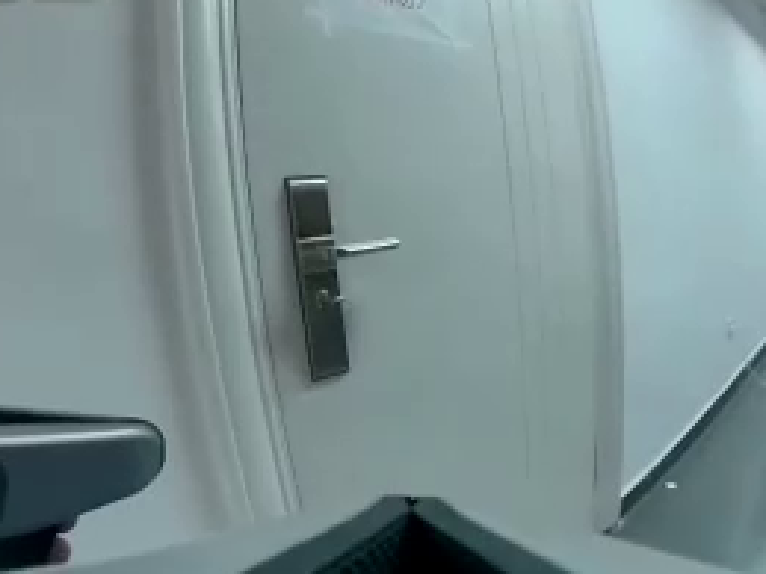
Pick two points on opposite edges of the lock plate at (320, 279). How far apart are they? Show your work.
True size: about 32.5 cm
Edge pixels: (306, 175), (331, 378)
Size in pixels = sqrt((331 - 306)^2 + (378 - 175)^2) = 205 px
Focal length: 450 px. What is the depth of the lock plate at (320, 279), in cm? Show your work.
Depth = focal length * true size / size in pixels = 450 * 32.5 / 205 = 71.3 cm
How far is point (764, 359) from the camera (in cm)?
223.1
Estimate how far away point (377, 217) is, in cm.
75.4
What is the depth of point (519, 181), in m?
0.95
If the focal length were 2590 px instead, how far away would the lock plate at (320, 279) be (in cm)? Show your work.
Depth = focal length * true size / size in pixels = 2590 * 32.5 / 205 = 410.6 cm
